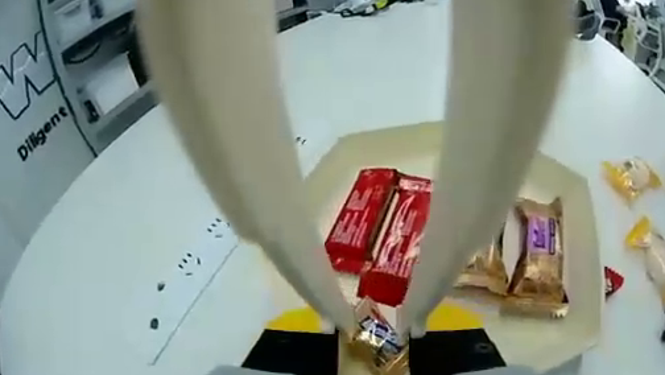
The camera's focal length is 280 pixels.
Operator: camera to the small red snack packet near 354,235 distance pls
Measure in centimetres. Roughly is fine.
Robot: Estimated at 16 centimetres.
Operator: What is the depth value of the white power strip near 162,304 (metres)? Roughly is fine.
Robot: I'd say 0.15 metres.
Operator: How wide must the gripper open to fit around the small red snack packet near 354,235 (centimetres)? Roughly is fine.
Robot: 3 centimetres
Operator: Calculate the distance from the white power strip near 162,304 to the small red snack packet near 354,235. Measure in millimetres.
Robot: Just about 164 millimetres.
